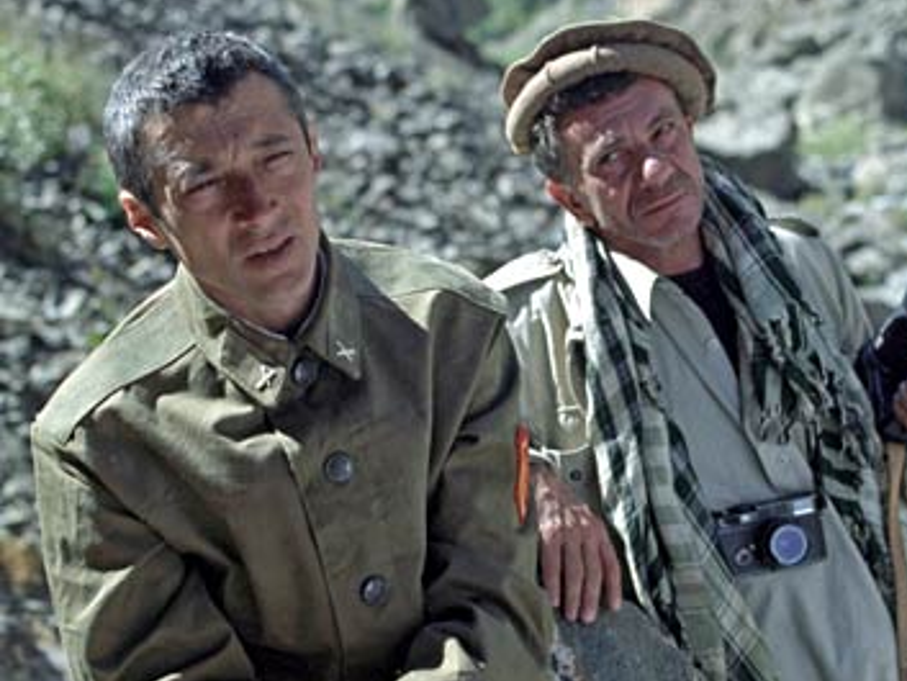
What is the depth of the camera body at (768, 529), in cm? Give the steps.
Edges: (715, 545), (823, 527)
Actual size ≈ 20.2 cm
Apparent size = √((823 - 715)² + (545 - 527)²) = 109 px
Focal length ≈ 1780 px
Depth = focal length · actual size / apparent size = 1780 · 20.2 / 109 = 329.9 cm
